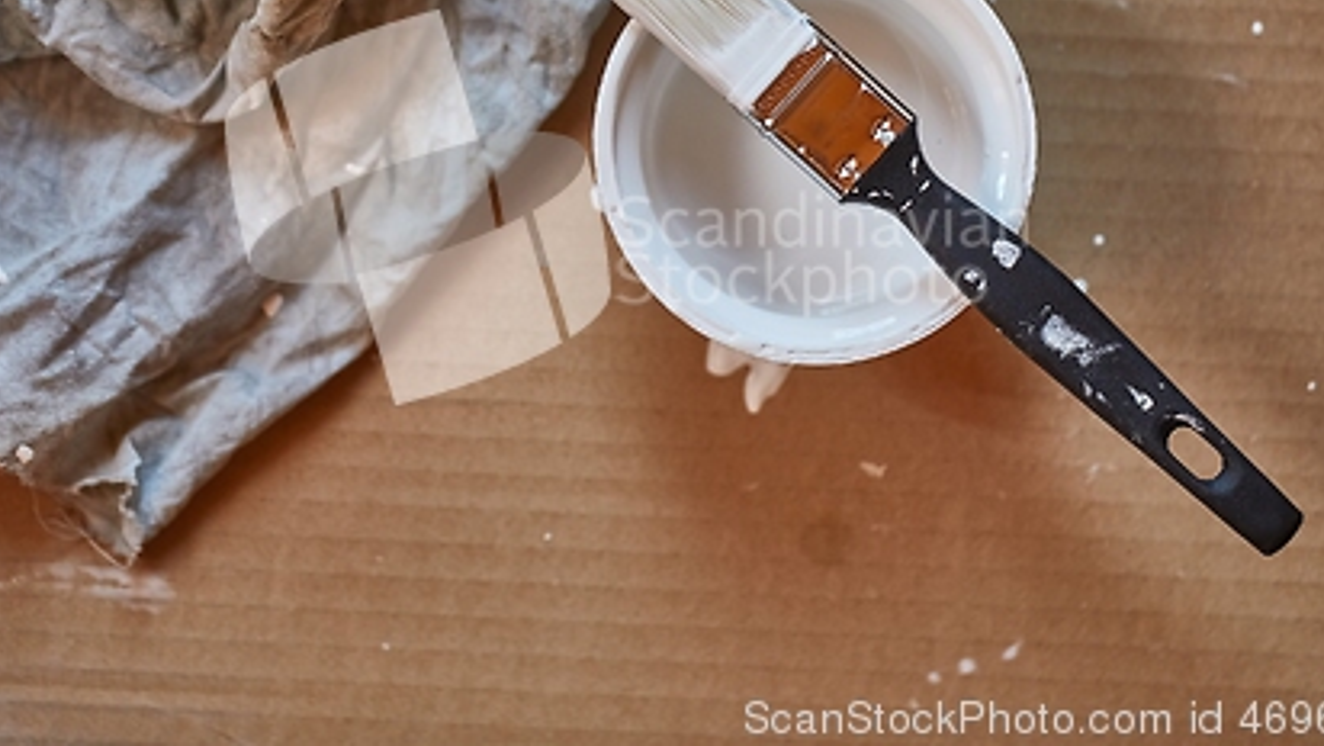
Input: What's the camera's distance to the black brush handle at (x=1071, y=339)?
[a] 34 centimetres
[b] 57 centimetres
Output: b
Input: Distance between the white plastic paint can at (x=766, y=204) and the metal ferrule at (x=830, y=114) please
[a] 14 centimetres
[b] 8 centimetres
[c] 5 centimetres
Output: b
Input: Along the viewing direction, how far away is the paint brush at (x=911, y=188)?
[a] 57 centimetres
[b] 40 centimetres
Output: a
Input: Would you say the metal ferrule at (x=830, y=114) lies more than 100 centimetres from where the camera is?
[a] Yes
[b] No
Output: b
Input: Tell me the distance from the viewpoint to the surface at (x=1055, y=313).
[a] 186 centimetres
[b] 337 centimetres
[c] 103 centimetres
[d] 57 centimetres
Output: d
